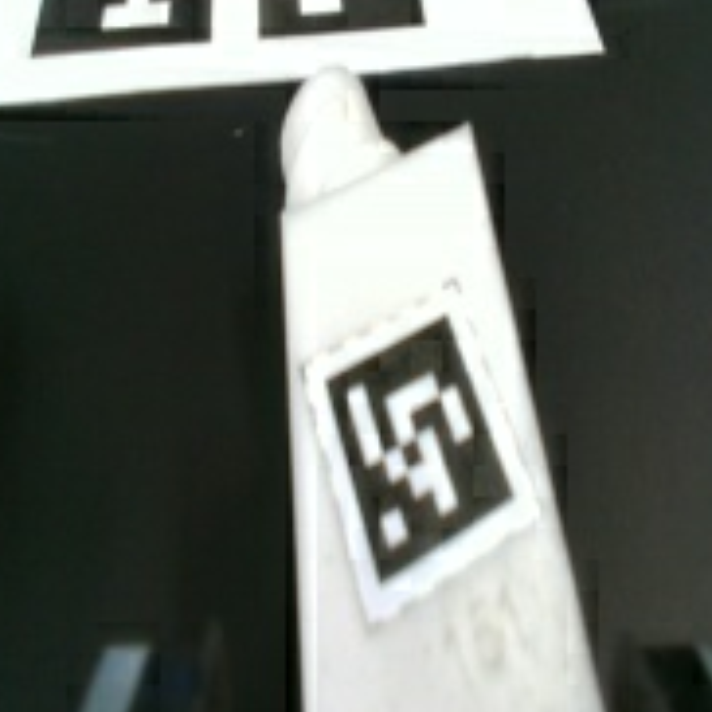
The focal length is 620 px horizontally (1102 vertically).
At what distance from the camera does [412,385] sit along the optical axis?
8.7cm

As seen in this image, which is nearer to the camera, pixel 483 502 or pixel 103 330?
pixel 483 502

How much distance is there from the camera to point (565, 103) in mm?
166

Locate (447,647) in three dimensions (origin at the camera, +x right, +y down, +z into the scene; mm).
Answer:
(11, 20, 73)

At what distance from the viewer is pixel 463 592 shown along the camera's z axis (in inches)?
2.98

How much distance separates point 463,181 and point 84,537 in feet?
0.26

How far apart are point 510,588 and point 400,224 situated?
0.04 meters

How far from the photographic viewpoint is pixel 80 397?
0.13 meters

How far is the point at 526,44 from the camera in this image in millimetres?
175

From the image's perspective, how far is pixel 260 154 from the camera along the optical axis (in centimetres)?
15.8

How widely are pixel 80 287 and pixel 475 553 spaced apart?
0.10 meters

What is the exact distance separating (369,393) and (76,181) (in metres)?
0.10

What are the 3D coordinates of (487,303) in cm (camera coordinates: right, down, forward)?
(2.0, -0.5, 9.3)

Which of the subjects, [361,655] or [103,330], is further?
[103,330]

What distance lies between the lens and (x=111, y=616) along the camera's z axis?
0.370 ft

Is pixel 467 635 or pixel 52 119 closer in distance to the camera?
pixel 467 635

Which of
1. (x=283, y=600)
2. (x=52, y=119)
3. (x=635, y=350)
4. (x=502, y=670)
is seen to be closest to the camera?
(x=502, y=670)

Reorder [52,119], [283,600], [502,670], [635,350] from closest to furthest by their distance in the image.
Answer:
[502,670]
[283,600]
[635,350]
[52,119]

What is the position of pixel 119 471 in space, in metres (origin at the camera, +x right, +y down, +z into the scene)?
(-0.046, 0.013, 0.124)

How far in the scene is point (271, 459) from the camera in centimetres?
12.5

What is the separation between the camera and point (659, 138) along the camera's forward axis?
0.530ft

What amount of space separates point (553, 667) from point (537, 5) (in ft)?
0.46

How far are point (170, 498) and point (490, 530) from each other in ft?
0.23
